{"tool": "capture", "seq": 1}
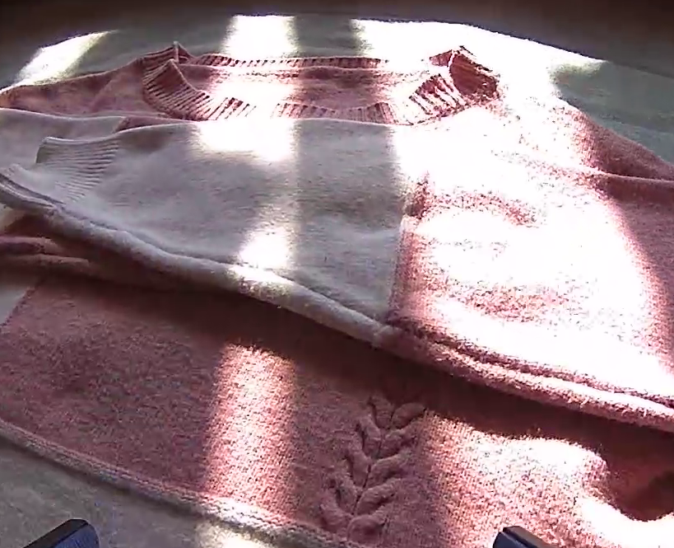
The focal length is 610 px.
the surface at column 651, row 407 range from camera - 7 in
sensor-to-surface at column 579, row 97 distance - 13 in
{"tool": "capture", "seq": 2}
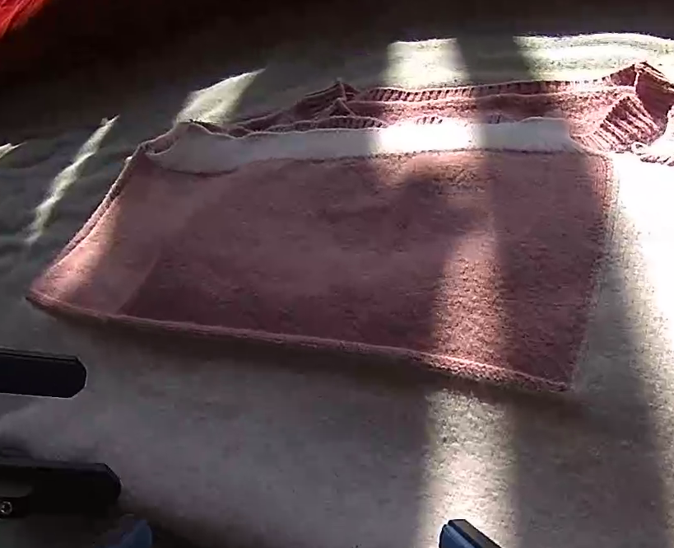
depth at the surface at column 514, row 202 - 11 in
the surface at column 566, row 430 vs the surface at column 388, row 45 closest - The surface at column 566, row 430
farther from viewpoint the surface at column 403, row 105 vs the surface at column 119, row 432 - The surface at column 403, row 105
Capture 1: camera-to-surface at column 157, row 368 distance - 9 in
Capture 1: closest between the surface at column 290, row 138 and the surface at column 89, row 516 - The surface at column 89, row 516
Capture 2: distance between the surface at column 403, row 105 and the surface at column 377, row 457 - 9 in
